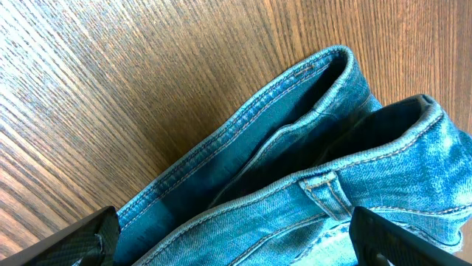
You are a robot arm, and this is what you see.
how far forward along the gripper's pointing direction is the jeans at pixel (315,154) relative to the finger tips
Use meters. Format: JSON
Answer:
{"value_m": 0.042}
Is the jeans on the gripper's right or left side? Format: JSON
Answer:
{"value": "right"}
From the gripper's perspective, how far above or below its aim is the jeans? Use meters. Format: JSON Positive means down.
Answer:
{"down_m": -0.004}
